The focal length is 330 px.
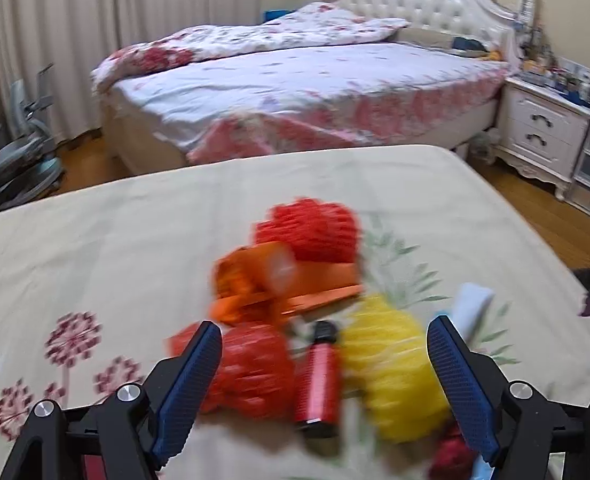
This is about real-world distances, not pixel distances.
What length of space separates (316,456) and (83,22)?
2.94 metres

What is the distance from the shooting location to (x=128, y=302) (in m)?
0.24

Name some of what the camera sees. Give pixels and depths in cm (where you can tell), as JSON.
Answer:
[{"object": "yellow honeycomb ball", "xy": [392, 366], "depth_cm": 13.6}, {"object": "red ribbed bottle", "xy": [318, 377], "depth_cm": 16.8}, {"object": "red honeycomb ball", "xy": [306, 230], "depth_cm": 22.8}, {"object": "cream floral tablecloth", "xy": [105, 256], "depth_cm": 28.1}, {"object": "red mesh ball", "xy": [256, 369]}]

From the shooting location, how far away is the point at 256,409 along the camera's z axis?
5.81 inches

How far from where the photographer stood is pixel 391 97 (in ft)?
2.72

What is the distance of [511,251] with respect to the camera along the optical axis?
0.26m

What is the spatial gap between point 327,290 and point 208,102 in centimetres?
60.0

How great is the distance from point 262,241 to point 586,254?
1.62 metres

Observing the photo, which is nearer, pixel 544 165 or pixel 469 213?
pixel 469 213

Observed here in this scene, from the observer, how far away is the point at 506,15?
1361 mm

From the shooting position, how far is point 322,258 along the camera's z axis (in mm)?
236

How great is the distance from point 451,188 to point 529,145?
5.316ft

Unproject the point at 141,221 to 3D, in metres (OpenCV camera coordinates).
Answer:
(-0.164, -0.019, 0.322)

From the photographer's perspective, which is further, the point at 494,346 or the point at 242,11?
the point at 242,11

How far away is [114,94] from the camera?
1.17 metres

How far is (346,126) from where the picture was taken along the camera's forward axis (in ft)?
2.51

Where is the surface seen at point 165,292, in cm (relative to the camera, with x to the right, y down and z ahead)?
(-10.4, 4.1, 24.7)

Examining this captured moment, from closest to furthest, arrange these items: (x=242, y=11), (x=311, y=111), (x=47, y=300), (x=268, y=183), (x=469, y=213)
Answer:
(x=47, y=300) → (x=469, y=213) → (x=268, y=183) → (x=311, y=111) → (x=242, y=11)
